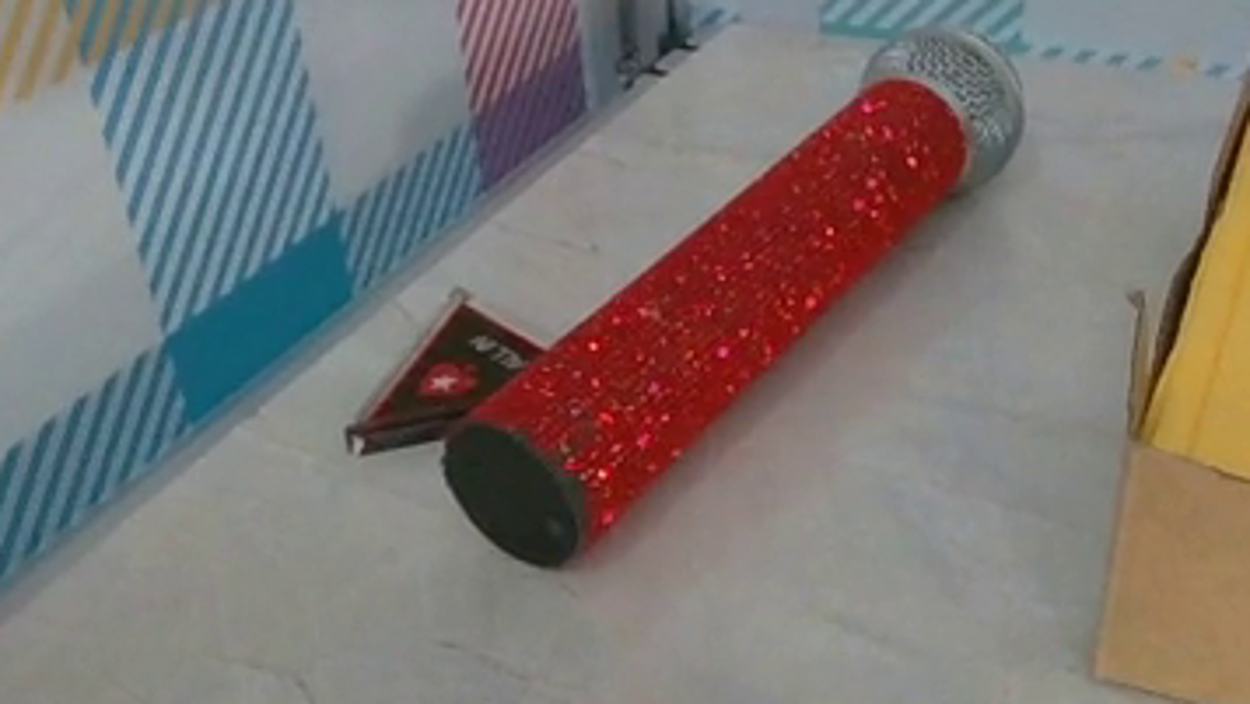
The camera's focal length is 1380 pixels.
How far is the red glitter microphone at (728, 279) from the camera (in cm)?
33.8
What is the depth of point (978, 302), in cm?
37.9
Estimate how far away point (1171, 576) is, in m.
0.239
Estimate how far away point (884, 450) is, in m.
0.329
